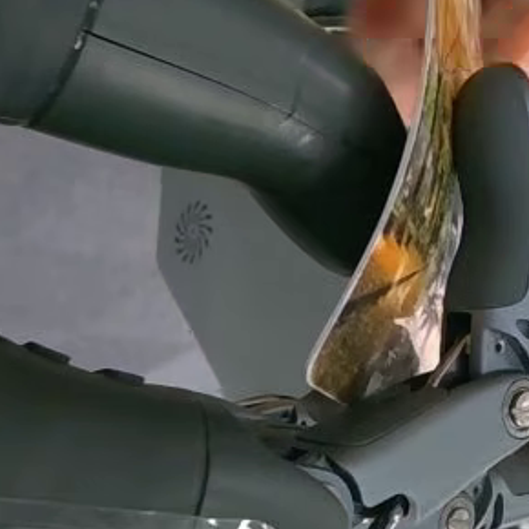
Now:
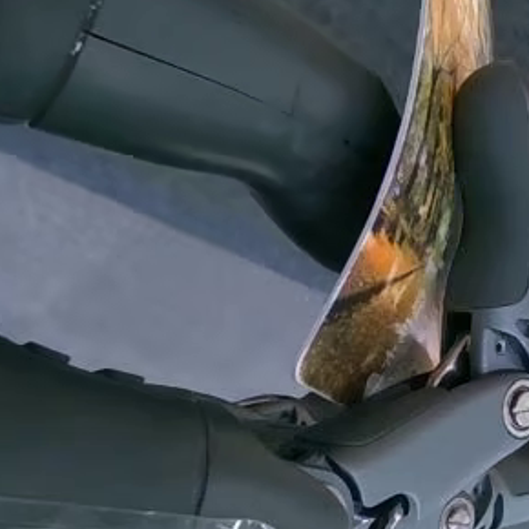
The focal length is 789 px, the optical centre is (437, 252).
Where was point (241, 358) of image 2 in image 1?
[14, 212]
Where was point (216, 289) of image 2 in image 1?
out of view
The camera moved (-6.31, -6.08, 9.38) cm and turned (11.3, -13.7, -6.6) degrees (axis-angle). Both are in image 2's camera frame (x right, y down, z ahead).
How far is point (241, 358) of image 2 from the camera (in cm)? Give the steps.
In image 1: (14, 212)
Lens distortion: small
Corrected for the turn = (14, 212) rotated by (-11.3, 13.7, 6.6) degrees = (230, 331)
Shift in y = 331 - 358 = -27 px
Pixels from centre = 331 - 252 = 79 px
Depth = (focal length * move down - pixels from centre * move ahead) / shift = (789 * (-6.08) - 79 * 9.38) / (-27) = (-4797.12 - 741.02) / (-27) = -5538.14 / (-27) = 205.1 cm
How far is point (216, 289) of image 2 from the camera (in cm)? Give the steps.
In image 1: out of view, so can't triangulate
Estimated depth ≈ 176.0 cm
